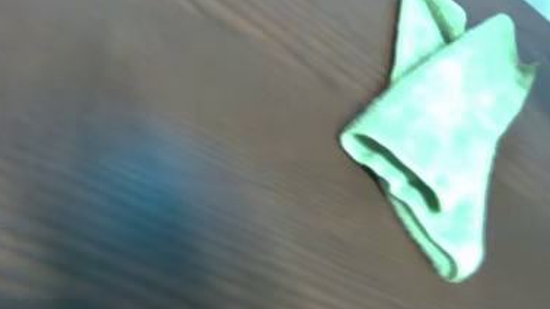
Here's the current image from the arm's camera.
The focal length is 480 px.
The depth gap between the surface at (x=6, y=267) and the farther surface at (x=10, y=108) is three centimetres.
The estimated depth of the surface at (x=544, y=225) from the camera is forty-one centimetres.
The surface at (x=200, y=242) and the surface at (x=108, y=284) are five centimetres apart.
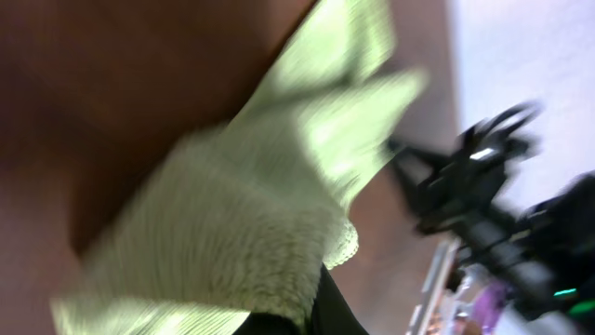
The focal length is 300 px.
The depth gap between the surface at (x=132, y=100) and the farther surface at (x=522, y=276) is thirteen centimetres.
The estimated depth of the surface at (x=242, y=36) from the camera is fifteen centimetres.
The surface at (x=217, y=133) and the surface at (x=522, y=276) are twenty-seven centimetres apart.
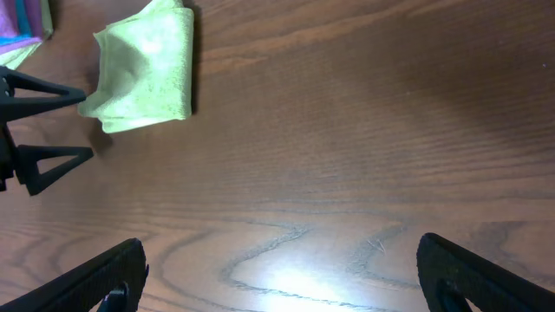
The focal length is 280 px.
The depth gap between the surface at (x=420, y=117) and the farther surface at (x=276, y=282) is four centimetres.
The estimated depth of the surface at (x=187, y=233) from the camera is thirty-two centimetres.
The surface at (x=187, y=233) and the surface at (x=420, y=117) are twenty-seven centimetres apart.
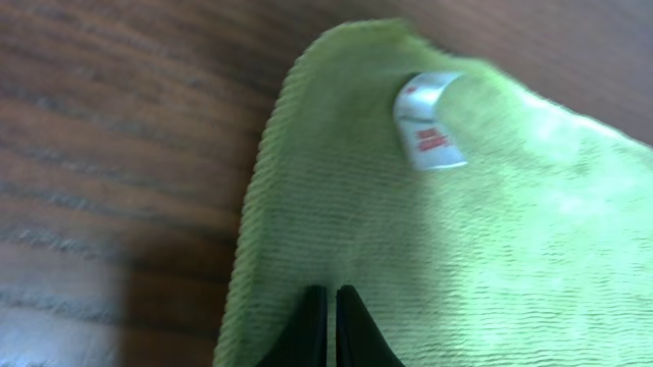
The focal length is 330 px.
The depth gap between the surface at (x=438, y=151) and the farther surface at (x=510, y=266) is two centimetres.
The estimated depth of the surface at (x=498, y=170) from the camera is fourteen centimetres.
The surface at (x=510, y=266) and the surface at (x=571, y=115) are nine centimetres apart.
